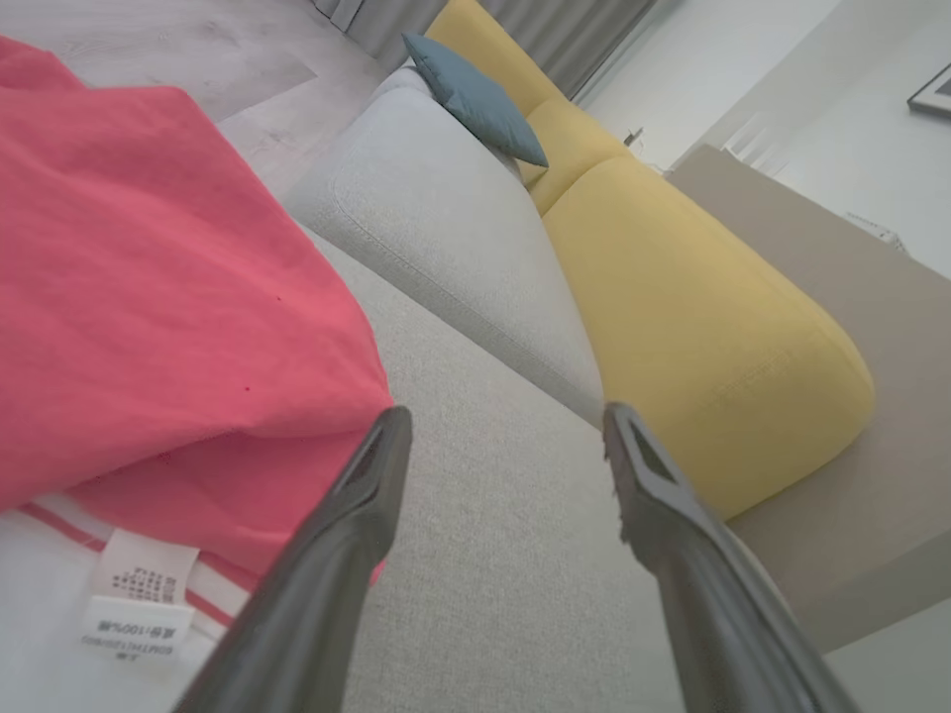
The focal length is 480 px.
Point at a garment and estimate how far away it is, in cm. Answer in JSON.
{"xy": [67, 287], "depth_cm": 11.8}
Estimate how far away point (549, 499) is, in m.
0.375
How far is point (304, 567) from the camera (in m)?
0.067
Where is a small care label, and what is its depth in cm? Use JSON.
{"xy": [136, 592], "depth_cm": 13.3}
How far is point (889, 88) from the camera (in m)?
1.564
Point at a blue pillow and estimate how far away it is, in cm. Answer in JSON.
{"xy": [475, 94], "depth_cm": 156.5}
